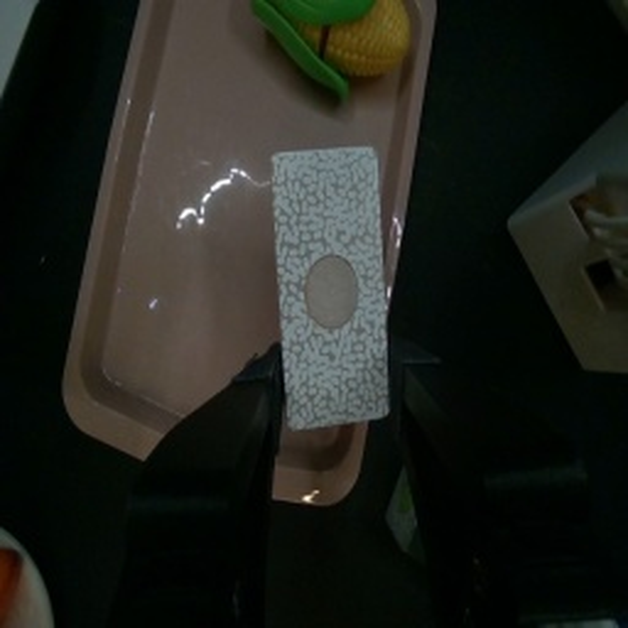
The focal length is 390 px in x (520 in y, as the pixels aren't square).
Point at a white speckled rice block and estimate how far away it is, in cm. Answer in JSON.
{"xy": [327, 283], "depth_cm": 12.6}
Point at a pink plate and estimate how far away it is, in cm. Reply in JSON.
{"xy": [175, 298], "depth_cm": 20.9}
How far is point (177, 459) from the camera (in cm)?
7.8
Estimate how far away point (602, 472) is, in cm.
21.0
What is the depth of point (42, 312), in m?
0.211
